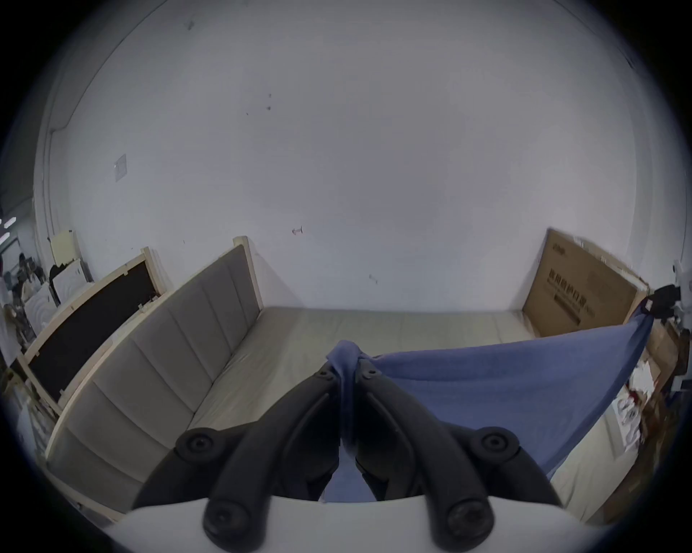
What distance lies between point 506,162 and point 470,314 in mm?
744

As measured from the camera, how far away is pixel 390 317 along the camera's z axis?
36.80 inches

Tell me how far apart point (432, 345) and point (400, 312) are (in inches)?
9.62

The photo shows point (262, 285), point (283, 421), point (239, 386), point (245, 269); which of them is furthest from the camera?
point (262, 285)

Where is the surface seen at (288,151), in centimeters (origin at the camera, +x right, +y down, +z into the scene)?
(-23.0, -50.2, 69.4)

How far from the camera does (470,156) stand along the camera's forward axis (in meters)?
0.61

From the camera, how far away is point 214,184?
776 mm

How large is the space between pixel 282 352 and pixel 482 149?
3.754 feet

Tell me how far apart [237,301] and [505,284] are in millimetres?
1285

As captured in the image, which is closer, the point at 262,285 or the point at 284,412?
the point at 284,412

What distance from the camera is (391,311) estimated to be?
3.194ft

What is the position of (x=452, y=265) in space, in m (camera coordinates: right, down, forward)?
(0.477, -0.055, 0.844)

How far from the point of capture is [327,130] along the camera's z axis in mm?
644

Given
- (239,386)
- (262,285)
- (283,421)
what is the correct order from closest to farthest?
(283,421), (239,386), (262,285)

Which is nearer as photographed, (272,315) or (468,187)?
(468,187)

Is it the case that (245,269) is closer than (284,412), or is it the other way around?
(284,412)

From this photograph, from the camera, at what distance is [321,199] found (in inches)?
30.73

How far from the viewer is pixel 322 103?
1.932 feet

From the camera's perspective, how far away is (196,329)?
54.2cm

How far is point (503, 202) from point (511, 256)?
0.28 m

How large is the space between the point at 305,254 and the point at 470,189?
75.8 cm

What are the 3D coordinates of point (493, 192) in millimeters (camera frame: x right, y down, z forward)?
(615, -354, 665)

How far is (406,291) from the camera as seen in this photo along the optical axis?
93.3 centimetres
